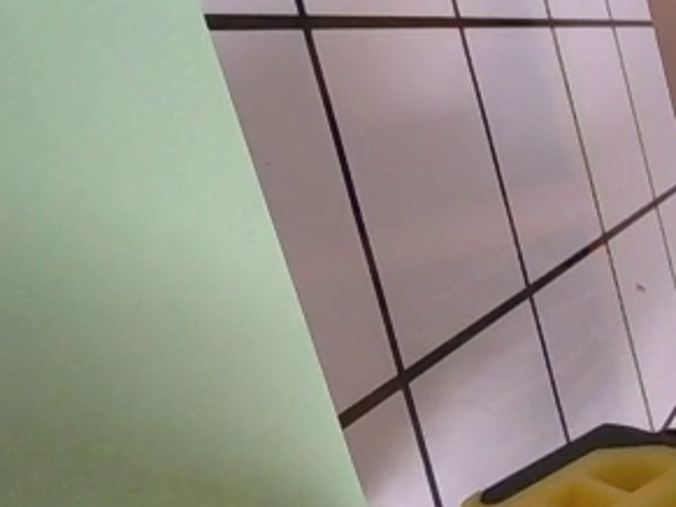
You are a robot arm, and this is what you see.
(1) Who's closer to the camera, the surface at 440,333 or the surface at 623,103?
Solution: the surface at 440,333
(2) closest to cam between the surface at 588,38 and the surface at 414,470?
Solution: the surface at 414,470
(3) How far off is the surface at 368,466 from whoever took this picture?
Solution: 232 millimeters
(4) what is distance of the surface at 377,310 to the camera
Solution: 249 millimeters
